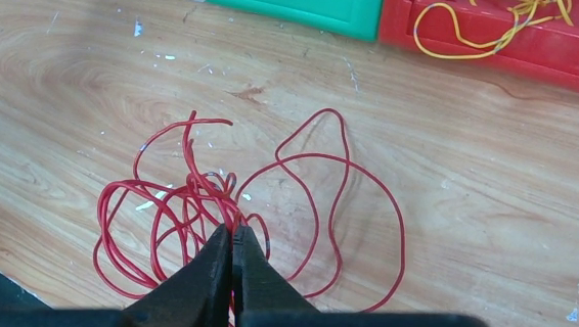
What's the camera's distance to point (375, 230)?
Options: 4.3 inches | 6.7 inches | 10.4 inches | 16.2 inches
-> 10.4 inches
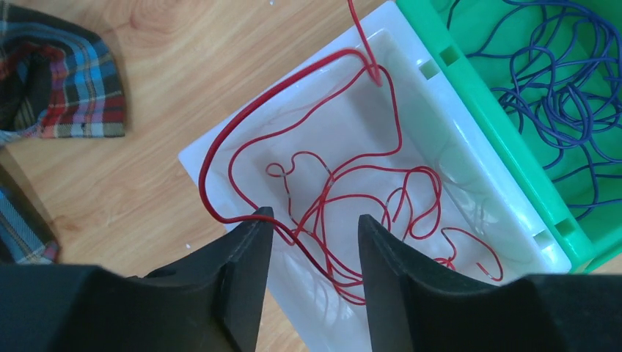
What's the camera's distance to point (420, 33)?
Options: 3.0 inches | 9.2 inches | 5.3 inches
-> 5.3 inches
